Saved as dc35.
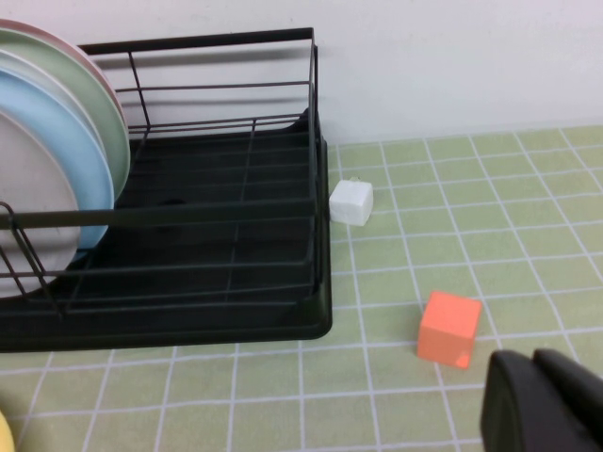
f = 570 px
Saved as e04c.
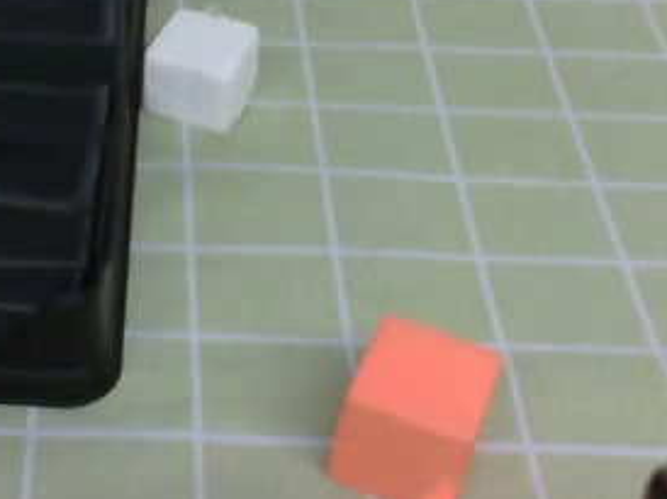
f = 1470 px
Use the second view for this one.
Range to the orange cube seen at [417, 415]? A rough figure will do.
422 millimeters.
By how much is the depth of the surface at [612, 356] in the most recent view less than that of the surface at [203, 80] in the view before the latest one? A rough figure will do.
171 millimeters.
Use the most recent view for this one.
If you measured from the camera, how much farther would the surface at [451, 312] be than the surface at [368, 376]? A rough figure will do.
91 millimeters.
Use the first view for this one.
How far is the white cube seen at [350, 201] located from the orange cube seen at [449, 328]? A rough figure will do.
192 millimeters.
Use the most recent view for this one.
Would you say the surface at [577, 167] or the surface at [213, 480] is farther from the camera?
The surface at [577, 167].
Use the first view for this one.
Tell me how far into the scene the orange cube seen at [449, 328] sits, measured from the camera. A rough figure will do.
410 millimeters.
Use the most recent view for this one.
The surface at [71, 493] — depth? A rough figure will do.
436 millimeters.
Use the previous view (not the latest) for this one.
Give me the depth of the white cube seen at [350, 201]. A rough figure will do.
563 millimeters.
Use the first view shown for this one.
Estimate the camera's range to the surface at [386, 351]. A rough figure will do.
450 millimeters.
